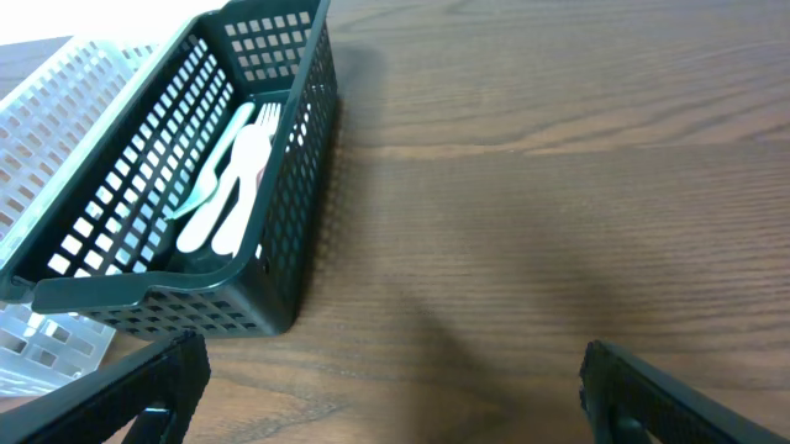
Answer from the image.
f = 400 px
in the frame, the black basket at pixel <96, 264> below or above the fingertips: above
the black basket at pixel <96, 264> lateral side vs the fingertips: left
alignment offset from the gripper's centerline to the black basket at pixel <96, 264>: left by 17 cm and down by 5 cm
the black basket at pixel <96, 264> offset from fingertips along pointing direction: 13 cm
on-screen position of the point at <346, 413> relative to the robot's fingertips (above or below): below
